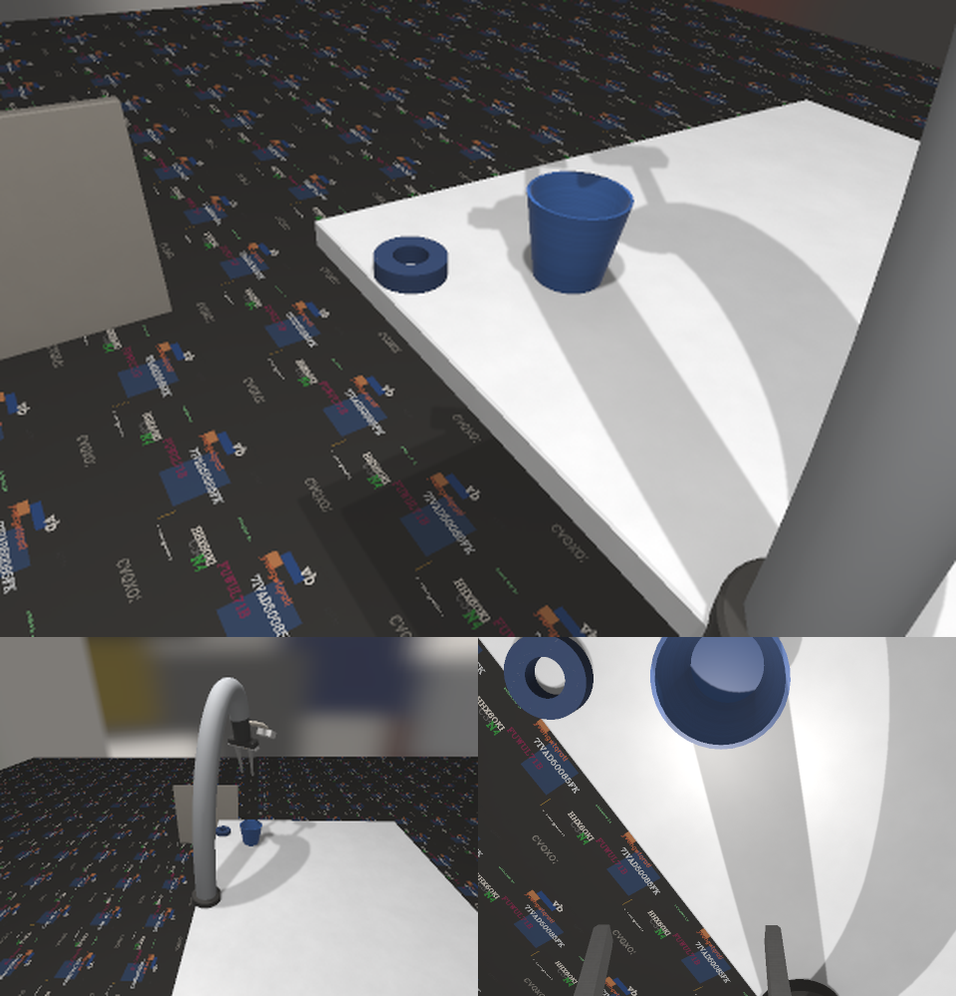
The point at (911, 827) — depth? Round it. -> 18 inches.
what is distance of the cup at pixel (720, 687) to the camera
Round it. -> 16 inches.
For this image, is the point at (896, 846) less than 10 inches away from the camera? Yes or no? -> No.
